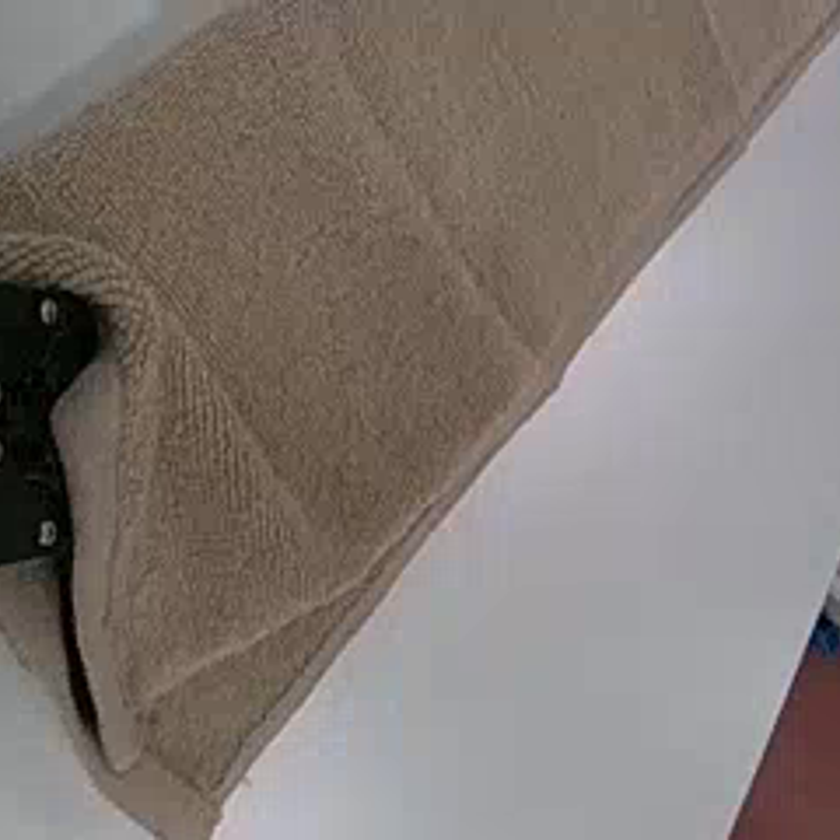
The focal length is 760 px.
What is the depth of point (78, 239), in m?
0.19
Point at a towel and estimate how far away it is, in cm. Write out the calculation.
Position in the image: (355, 215)
Edges: (96, 102), (513, 426)
Size in the image = √((513 - 96)² + (426 - 102)²) = 528 px
True size ≈ 17.2 cm
Distance = focal length · true size / size in the image = 760 · 17.2 / 528 = 24.8 cm
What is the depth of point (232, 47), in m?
0.22
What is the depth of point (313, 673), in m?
0.24
